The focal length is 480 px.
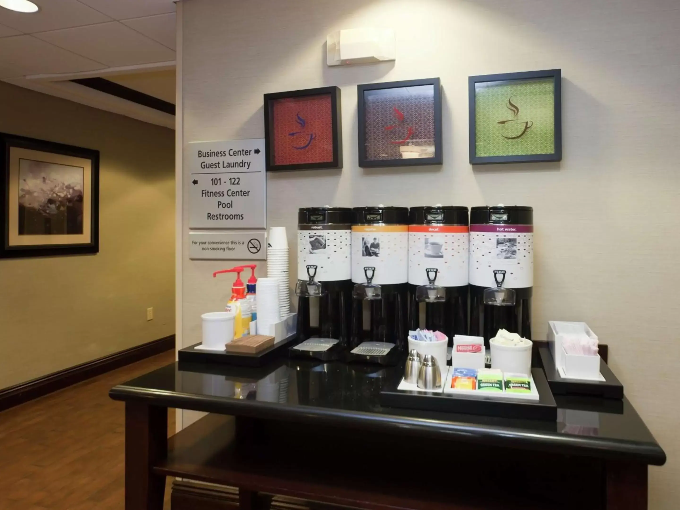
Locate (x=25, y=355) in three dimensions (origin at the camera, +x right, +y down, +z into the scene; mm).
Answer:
(-2187, 697, 3358)

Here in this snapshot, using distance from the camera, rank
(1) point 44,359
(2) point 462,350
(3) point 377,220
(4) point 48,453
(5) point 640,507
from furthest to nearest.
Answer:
(1) point 44,359, (4) point 48,453, (3) point 377,220, (2) point 462,350, (5) point 640,507

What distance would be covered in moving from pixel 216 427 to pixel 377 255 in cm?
74

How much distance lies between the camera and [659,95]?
1.48 m

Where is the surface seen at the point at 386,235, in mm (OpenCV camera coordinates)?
(141, -59, 1463)

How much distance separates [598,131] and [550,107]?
168 millimetres

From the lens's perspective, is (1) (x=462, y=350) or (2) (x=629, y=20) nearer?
(1) (x=462, y=350)

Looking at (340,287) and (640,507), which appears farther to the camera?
(340,287)

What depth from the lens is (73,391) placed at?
359 centimetres

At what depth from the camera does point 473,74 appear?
163 cm

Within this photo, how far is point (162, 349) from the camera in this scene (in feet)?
15.4

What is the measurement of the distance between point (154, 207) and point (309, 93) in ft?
10.6

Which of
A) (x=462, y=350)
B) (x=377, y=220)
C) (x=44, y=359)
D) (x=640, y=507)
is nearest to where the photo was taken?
(x=640, y=507)

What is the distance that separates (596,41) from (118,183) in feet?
12.3

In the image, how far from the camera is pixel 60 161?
3.59 m

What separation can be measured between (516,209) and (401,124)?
532 mm

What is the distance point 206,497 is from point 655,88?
210 cm

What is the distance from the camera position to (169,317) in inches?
189

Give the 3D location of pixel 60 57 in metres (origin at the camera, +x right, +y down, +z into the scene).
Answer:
(-1.54, -1.09, 2.67)

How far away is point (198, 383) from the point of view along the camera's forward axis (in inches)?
49.7

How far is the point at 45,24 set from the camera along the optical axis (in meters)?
2.21

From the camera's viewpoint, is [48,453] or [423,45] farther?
[48,453]

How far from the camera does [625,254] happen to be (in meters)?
1.51
